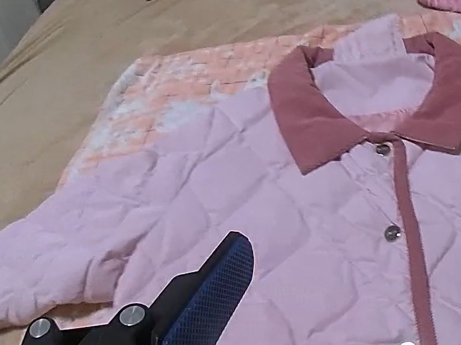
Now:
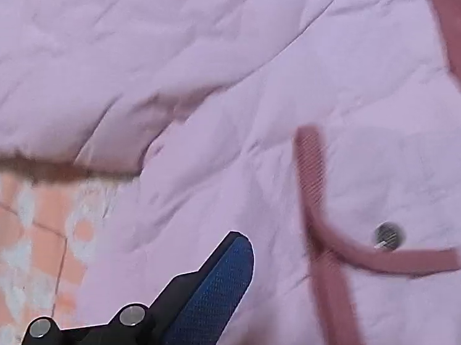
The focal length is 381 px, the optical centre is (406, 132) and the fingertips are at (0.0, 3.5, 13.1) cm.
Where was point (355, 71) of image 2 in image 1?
[221, 194]
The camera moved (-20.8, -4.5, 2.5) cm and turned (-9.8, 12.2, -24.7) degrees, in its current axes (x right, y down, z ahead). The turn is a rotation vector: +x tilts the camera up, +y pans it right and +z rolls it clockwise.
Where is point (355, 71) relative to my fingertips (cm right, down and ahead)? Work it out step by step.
Match in image 1: (221, 194)
Lens distortion: too large to triangulate
Depth by eye ≈ 26.5 cm
Right of the camera = (x − centre x) × depth / focal length = (355 − 406) × 26.5 / 381 = -3.5 cm
Down from the camera = (y − centre y) × depth / focal length = (71 − 132) × 26.5 / 381 = -4.2 cm
Offset = (right, down, depth) − fingertips = (-3.5, -4.2, 26.5) − (0.0, 3.5, 13.1) = (-3.5, -7.7, 13.4) cm
Is that point where the fingertips would close? no
